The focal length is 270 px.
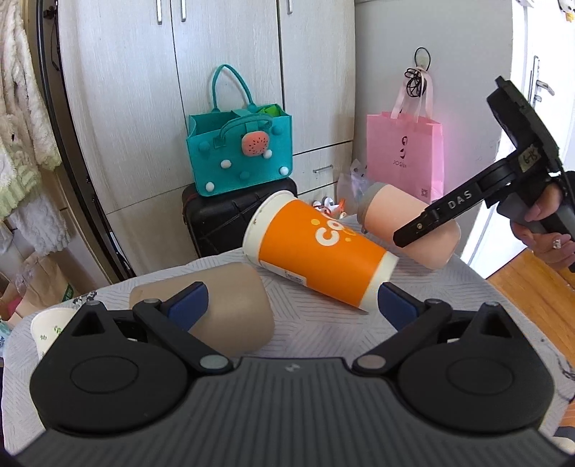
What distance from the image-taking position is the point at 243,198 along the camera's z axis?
2.484 feet

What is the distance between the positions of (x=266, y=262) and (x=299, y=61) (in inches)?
32.90

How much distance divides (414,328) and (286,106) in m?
0.937

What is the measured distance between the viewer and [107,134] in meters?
0.631

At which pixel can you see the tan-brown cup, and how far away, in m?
[223,309], 0.179 m

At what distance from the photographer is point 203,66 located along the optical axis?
68.4 centimetres

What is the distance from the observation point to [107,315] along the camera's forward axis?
75 millimetres

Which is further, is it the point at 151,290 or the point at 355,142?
the point at 355,142

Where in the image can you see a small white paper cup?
[47, 331]

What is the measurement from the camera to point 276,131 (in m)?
0.701

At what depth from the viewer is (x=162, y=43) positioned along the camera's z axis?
583 mm

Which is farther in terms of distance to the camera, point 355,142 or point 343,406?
point 355,142

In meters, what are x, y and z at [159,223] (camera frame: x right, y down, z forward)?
(-0.458, 0.006, 0.867)

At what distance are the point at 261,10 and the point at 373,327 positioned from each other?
2.971 feet

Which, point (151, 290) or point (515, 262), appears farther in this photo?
point (515, 262)

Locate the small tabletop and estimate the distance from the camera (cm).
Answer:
(316, 316), 24.3 cm

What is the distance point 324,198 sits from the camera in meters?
1.224

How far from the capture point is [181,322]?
0.106 meters

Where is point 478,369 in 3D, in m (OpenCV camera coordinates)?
(0.045, 0.035, 0.045)

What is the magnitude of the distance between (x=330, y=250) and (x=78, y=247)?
1.072 meters
